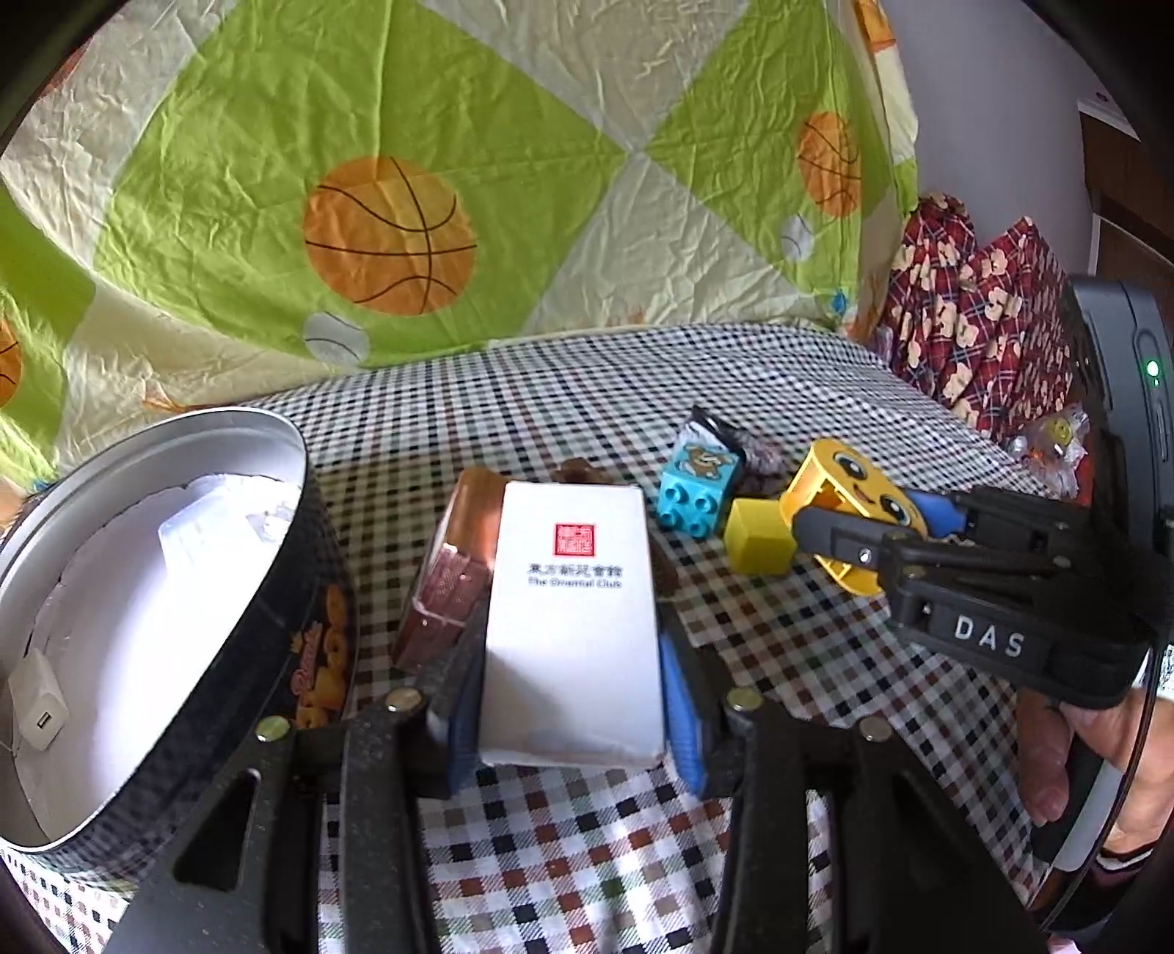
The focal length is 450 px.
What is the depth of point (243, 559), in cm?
17.3
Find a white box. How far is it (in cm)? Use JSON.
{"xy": [572, 664], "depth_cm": 9.7}
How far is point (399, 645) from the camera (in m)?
0.14
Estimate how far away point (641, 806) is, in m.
0.12
